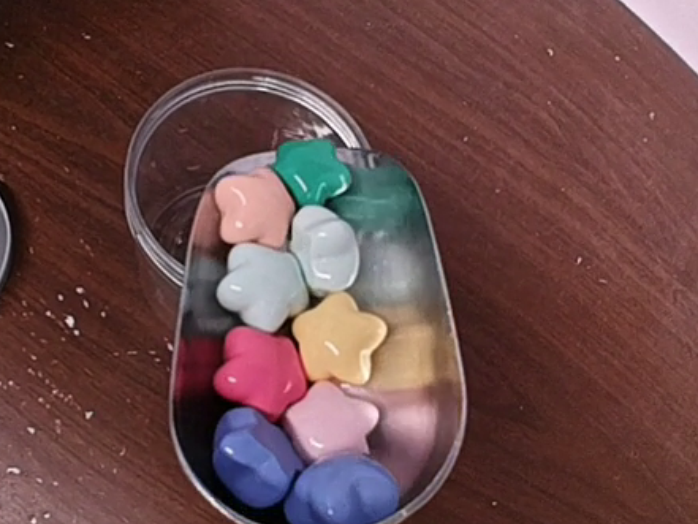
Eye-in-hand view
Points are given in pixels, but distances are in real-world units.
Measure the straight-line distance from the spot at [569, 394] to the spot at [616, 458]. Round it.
6 centimeters

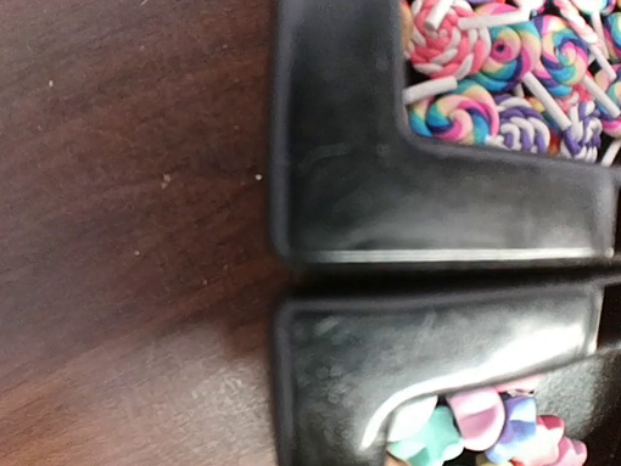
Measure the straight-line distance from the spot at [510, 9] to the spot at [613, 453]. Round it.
18 centimeters

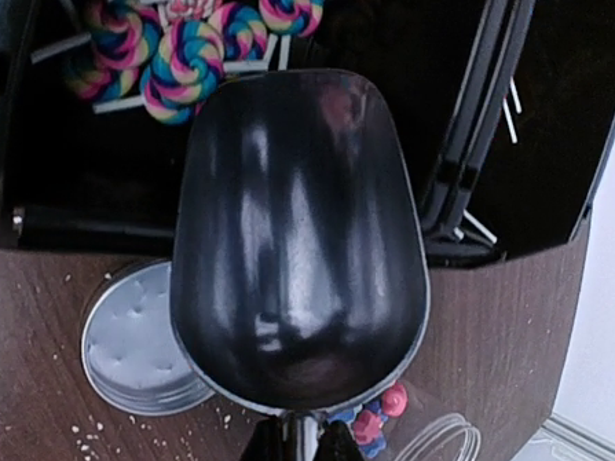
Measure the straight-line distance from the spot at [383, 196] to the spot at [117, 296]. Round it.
15 centimeters

